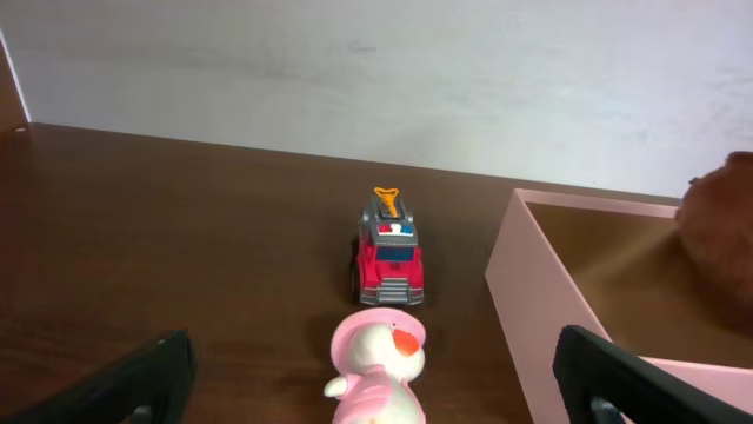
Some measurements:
(1) If this photo were rotated 180 degrees, which would then sit nearer the bottom edge, the brown plush animal or the pale toy?
Solution: the brown plush animal
(2) If the items were numbered upward starting from the bottom of the picture, which of the pale toy or the toy truck gets the smaller number?
Solution: the pale toy
(3) If the pale toy is dragged toward the brown plush animal, which side of the pale toy leads, right or left?
Solution: right
(4) Suppose the brown plush animal gets carried past the toy truck to its far side. Would it go left or right across the image?
Solution: left
